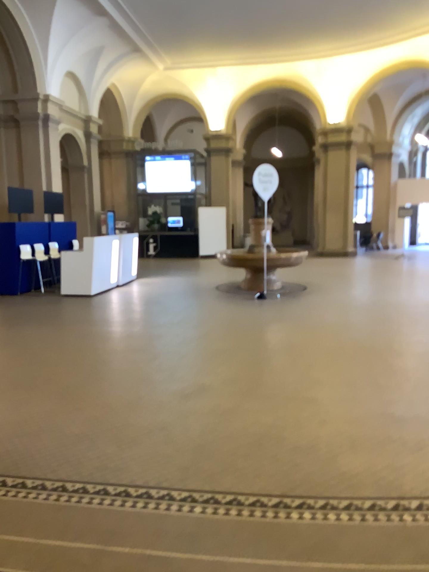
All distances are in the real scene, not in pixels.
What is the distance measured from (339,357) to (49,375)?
9.75 ft

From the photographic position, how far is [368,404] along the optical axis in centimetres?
382

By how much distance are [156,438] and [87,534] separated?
1.02 metres

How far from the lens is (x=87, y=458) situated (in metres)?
2.97

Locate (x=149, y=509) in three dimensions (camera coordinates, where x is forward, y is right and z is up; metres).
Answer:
(2.45, -0.34, -1.21)

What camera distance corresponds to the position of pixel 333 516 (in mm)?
2393

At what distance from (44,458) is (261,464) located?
1.37 metres

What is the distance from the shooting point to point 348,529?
2.28 meters

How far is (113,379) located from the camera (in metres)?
4.39

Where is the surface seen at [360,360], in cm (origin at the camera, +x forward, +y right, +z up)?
(491, 153, -84)

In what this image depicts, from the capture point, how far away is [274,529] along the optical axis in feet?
7.50

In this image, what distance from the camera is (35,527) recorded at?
7.55 ft

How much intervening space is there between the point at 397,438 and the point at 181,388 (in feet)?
6.02

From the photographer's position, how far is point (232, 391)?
4117 millimetres

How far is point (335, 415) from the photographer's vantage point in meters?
3.61

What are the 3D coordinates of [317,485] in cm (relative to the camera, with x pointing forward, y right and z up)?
(267, 59, -117)
